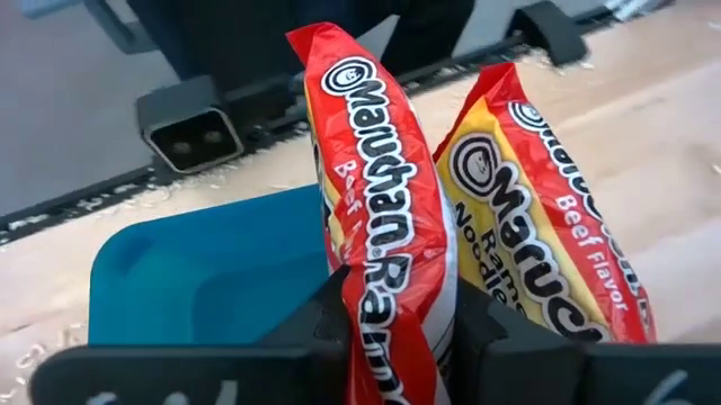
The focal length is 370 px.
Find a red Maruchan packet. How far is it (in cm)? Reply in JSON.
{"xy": [389, 212], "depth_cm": 8.0}
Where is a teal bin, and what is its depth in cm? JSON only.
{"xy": [206, 273], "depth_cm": 20.2}
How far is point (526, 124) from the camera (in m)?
0.110
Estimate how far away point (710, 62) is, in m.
0.269
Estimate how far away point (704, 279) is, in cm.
20.4
